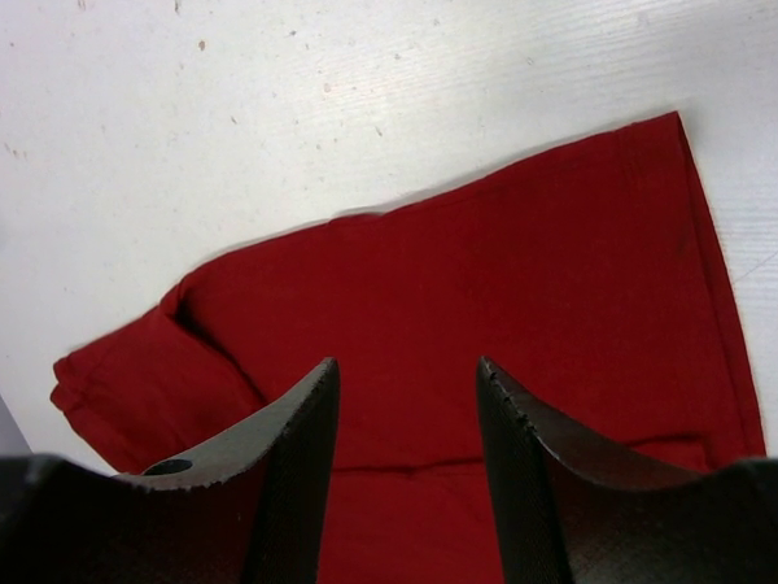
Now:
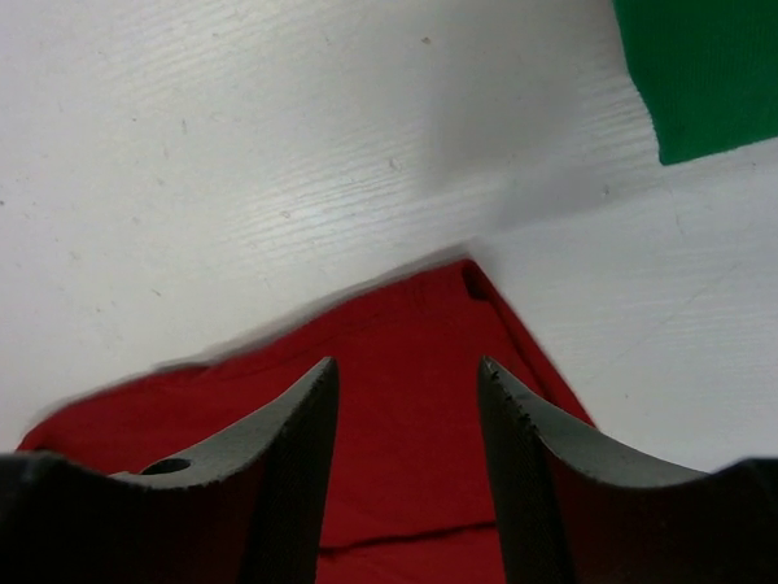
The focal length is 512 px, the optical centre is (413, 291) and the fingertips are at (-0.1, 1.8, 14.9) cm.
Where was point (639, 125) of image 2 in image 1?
out of view
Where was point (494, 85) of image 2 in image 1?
out of view
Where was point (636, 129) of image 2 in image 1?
out of view
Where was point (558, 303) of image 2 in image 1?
[747, 170]
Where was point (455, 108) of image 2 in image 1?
out of view
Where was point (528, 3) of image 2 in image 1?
out of view
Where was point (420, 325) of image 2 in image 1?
[607, 182]
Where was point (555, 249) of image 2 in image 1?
[759, 113]
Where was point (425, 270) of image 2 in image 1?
[634, 122]
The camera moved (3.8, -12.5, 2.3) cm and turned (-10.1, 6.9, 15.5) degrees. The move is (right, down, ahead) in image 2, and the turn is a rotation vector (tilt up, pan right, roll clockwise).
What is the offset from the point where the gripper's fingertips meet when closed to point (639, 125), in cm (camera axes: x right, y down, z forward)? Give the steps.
Same point in image 1: out of view, so can't triangulate
Estimated depth ≈ 14.4 cm
Right of the camera = (x - centre x) * depth / focal length = (639 - 413) * 14.4 / 512 = 6.4 cm
Down from the camera = (y - centre y) * depth / focal length = (125 - 291) * 14.4 / 512 = -4.7 cm
From the fingertips = (right, down, depth) - fingertips = (6.4, -4.7, 14.4) - (-0.1, 1.8, 14.9) = (6.5, -6.5, -0.5) cm
Between the fingers? no
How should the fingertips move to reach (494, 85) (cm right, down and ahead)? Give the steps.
Same point in image 1: out of view, so can't triangulate
Estimated depth ≈ 14.6 cm
Right of the camera = (x - centre x) * depth / focal length = (494 - 413) * 14.6 / 512 = 2.3 cm
Down from the camera = (y - centre y) * depth / focal length = (85 - 291) * 14.6 / 512 = -5.9 cm
From the fingertips = (right, down, depth) - fingertips = (2.3, -5.9, 14.6) - (-0.1, 1.8, 14.9) = (2.4, -7.7, -0.3) cm
Between the fingers? no
